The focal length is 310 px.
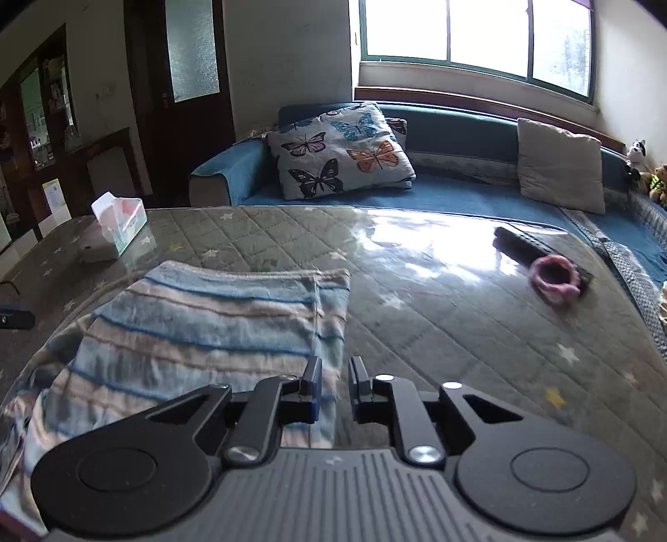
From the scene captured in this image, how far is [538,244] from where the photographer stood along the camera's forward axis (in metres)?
0.365

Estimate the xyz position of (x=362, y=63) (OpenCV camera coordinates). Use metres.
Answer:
(0.222, -1.689, 1.863)

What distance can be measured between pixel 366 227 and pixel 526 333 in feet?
0.856

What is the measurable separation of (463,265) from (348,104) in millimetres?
1536

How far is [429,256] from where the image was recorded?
0.378 m

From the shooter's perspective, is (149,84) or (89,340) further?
(149,84)

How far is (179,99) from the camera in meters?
1.935

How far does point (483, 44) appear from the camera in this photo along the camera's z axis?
165.2 centimetres

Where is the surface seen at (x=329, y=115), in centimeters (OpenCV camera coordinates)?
(-1.5, -88.7, 140.5)

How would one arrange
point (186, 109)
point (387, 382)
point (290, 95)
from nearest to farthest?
point (387, 382), point (290, 95), point (186, 109)

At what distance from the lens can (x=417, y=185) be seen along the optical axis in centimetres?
143.5

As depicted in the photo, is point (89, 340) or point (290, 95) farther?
point (290, 95)

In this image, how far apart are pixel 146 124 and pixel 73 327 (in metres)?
2.388

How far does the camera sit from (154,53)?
5.224 feet

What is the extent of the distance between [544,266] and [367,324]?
0.254m

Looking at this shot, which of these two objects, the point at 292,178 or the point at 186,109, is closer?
the point at 292,178

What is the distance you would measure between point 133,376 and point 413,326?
27.4cm

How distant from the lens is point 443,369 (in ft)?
0.806

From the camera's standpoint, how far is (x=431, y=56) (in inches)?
72.13

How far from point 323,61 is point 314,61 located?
0.053m

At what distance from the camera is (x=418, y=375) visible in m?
0.244

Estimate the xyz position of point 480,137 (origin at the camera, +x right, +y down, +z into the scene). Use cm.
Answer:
(82.3, -84.4, 143.1)

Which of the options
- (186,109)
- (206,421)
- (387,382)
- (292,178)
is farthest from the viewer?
(186,109)
